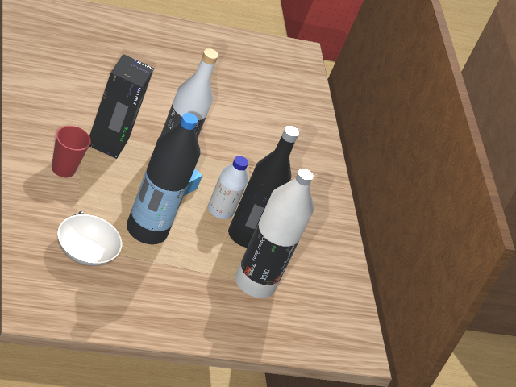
estimated 3D distance, point (199, 124) to point (97, 118): 0.21 m
estimated 3D distance, the box at (120, 106) to point (22, 6): 0.50 m
estimated 3D distance, the bottle at (164, 182) to the cup at (69, 150): 0.24 m
estimated 3D distance, point (128, 221) to point (14, 268): 0.28 m
estimated 3D distance, point (321, 82) to point (197, 154): 0.76 m
the bottle at (164, 182) camera distance: 3.12 m
sensor-to-box at (120, 106) distance: 3.29 m
